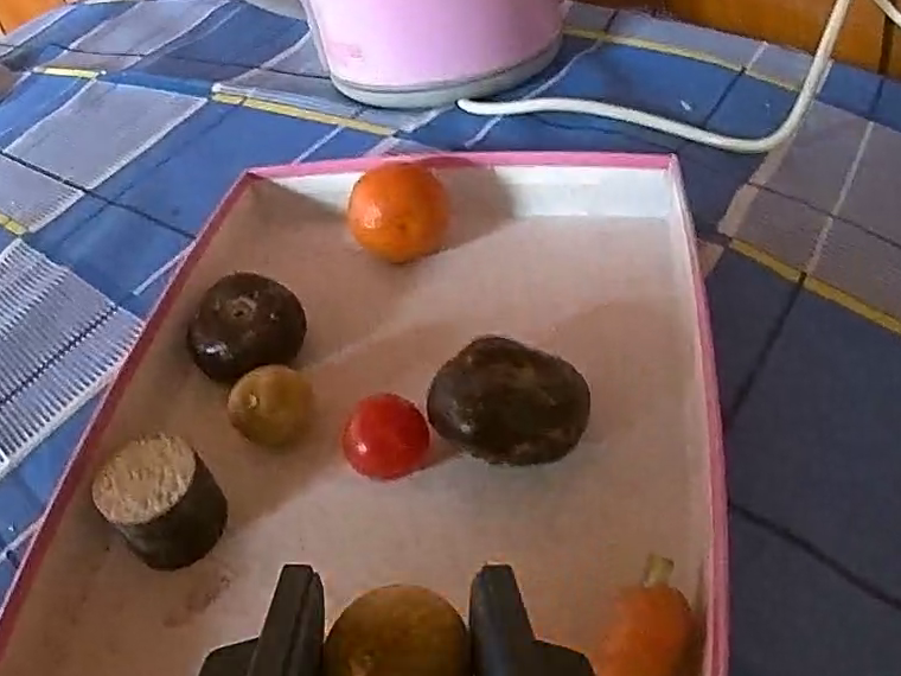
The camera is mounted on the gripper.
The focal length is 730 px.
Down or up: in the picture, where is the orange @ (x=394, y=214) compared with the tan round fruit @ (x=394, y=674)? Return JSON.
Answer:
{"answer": "up"}
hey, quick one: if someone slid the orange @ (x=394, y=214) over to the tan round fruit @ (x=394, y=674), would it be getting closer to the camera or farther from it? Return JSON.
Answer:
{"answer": "closer"}
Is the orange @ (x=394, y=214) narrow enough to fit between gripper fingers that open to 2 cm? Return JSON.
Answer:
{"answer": false}
